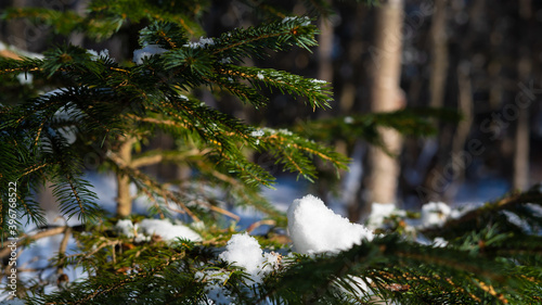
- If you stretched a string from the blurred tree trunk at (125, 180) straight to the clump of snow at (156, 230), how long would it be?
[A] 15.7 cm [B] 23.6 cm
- B
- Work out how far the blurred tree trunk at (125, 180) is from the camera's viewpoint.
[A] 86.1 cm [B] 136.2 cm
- A
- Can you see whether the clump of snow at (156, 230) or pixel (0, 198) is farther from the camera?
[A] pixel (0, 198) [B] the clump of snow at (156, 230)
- B
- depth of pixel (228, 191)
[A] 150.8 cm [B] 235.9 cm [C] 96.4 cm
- C
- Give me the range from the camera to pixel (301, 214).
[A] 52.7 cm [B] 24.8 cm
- A
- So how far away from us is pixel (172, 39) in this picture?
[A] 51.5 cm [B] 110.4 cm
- A
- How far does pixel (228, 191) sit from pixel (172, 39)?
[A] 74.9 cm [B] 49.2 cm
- B
